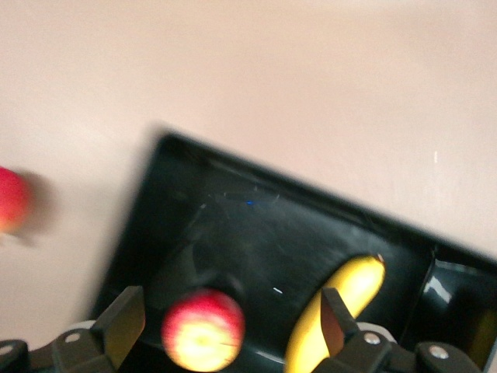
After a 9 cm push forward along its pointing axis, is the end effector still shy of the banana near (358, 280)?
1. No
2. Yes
2
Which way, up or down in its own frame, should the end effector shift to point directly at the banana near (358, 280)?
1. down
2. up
1
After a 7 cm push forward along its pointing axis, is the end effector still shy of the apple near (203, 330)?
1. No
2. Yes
2
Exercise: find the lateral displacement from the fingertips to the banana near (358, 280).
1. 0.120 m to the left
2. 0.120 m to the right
2
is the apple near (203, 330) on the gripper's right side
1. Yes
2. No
2
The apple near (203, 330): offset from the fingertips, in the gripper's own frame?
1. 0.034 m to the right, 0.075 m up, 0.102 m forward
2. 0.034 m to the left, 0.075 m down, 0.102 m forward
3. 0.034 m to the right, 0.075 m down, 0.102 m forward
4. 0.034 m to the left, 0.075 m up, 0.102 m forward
2
